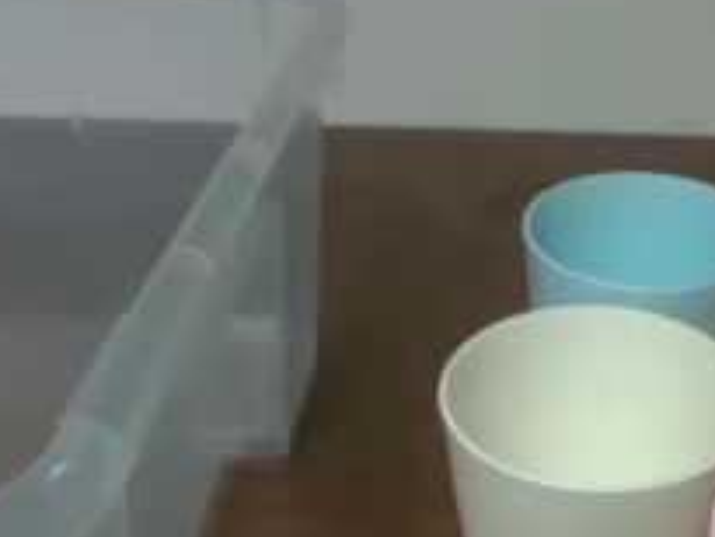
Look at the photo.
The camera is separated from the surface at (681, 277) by 37 centimetres.
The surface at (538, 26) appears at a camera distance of 57 centimetres.
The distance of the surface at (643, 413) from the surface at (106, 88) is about 21 centimetres.
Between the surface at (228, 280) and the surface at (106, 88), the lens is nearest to the surface at (228, 280).
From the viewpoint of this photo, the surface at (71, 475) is 18 centimetres away.
